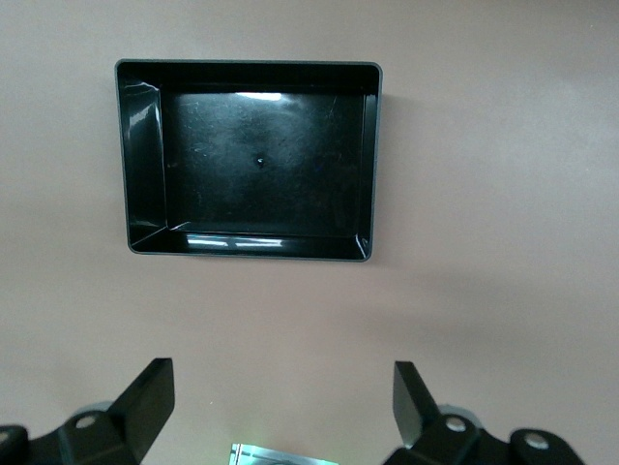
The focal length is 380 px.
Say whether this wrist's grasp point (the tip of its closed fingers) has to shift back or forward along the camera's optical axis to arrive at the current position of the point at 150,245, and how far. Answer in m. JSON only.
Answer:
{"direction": "forward", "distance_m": 0.359}

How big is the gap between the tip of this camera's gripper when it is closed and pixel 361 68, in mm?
373

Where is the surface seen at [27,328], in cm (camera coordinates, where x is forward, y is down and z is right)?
(63.4, 16.2, -48.7)

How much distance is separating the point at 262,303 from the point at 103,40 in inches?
17.94

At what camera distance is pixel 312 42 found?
1.716ft

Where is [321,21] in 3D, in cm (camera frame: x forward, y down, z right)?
(51.7, -29.5, 1.3)

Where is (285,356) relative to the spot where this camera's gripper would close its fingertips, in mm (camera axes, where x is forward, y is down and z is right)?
(458, 144, -33)

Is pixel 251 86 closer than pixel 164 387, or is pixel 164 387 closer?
pixel 164 387

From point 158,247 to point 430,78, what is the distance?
0.451 m

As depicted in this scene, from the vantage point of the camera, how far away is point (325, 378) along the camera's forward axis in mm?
626

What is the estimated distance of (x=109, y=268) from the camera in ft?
1.987

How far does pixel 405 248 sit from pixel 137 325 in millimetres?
458

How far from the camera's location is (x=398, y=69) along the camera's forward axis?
1.721 ft

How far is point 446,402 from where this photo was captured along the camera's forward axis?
62.4 cm

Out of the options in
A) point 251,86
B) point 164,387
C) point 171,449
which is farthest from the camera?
point 171,449

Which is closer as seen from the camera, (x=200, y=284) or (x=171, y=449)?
(x=200, y=284)

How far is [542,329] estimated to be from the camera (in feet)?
1.939

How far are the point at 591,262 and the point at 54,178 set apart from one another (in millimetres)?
839

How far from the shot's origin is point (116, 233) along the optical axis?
0.593m

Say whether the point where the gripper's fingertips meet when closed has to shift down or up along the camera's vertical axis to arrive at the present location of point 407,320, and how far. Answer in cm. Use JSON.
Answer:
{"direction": "down", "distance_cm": 7.8}

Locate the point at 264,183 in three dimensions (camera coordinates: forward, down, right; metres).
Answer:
(0.566, -0.076, -0.072)

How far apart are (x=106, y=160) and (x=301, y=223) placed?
31.3 centimetres

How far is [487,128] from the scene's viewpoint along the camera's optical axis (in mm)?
534

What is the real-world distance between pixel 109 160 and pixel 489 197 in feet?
1.896

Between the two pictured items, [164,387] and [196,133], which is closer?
[164,387]

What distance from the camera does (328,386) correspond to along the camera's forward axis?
628mm

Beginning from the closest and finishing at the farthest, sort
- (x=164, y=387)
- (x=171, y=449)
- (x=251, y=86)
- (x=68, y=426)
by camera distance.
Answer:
(x=68, y=426) → (x=164, y=387) → (x=251, y=86) → (x=171, y=449)
